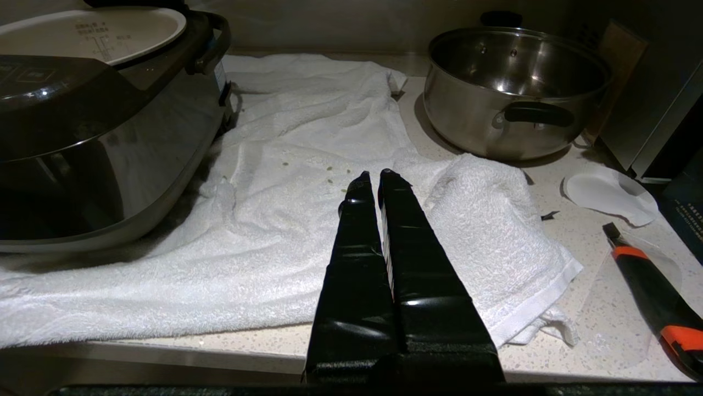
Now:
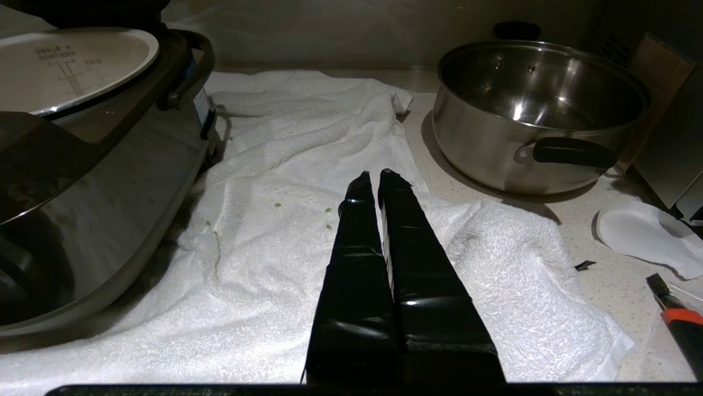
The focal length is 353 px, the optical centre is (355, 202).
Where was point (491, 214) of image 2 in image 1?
[467, 163]
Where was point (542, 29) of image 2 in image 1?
[523, 18]
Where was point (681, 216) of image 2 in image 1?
[635, 176]
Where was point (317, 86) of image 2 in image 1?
[320, 68]
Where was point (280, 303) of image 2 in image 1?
[288, 237]
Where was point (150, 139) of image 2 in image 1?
[181, 96]
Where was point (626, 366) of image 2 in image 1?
[578, 289]
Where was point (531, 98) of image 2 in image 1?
[511, 80]
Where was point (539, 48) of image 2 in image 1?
[517, 34]
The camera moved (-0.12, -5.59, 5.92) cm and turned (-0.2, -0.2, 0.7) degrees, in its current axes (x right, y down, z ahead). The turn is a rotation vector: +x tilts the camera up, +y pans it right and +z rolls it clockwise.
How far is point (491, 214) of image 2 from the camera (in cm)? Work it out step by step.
Same point in image 1: (467, 163)
Lens distortion: small
Without the rotation = (467, 163) rotated by (0.2, 0.2, -0.7) degrees = (468, 160)
Disparity in y = 160 - 214 = -54 px
Pixels from centre = 160 - 202 = -42 px
Depth = (focal length * move down - pixels from centre * move ahead) / disparity = (353 * (-5.59) - (-42) * 5.92) / (-54) = (-1973.27 - (-248.64)) / (-54) = -1724.63 / (-54) = 31.9 cm
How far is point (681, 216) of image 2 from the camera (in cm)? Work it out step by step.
Same point in image 1: (635, 176)
Lens distortion: small
Without the rotation = (635, 176) rotated by (0.2, 0.2, -0.7) degrees = (637, 171)
Disparity in y = 171 - 216 = -45 px
Pixels from centre = 171 - 202 = -31 px
Depth = (focal length * move down - pixels from centre * move ahead) / disparity = (353 * (-5.59) - (-31) * 5.92) / (-45) = (-1973.27 - (-183.52)) / (-45) = -1789.75 / (-45) = 39.8 cm
